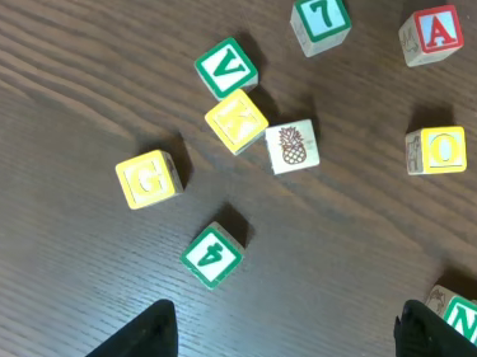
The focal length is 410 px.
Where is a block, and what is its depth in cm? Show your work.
Pixel: (146, 172)
Edges: (140, 155), (157, 201)
Span in pixels = √((157 - 140)² + (201 - 155)²) = 49 px
Physical span ≈ 3.1 cm
Depth = focal length × physical span / span in pixels = 410 × 3.1 / 49 = 25.9 cm
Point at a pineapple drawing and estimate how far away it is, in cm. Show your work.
Pixel: (290, 139)
Edges: (289, 128), (296, 163)
Span in pixels = √((296 - 289)² + (163 - 128)²) = 36 px
Physical span ≈ 2.3 cm
Depth = focal length × physical span / span in pixels = 410 × 2.3 / 36 = 26.2 cm
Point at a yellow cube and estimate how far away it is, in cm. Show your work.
Pixel: (237, 121)
Edges: (221, 101), (252, 141)
Span in pixels = √((252 - 221)² + (141 - 101)²) = 51 px
Physical span ≈ 3.2 cm
Depth = focal length × physical span / span in pixels = 410 × 3.2 / 51 = 25.7 cm
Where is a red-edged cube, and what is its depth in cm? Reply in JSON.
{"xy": [431, 38], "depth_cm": 27.1}
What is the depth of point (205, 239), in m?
0.260
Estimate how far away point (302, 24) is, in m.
0.270
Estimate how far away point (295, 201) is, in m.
0.294
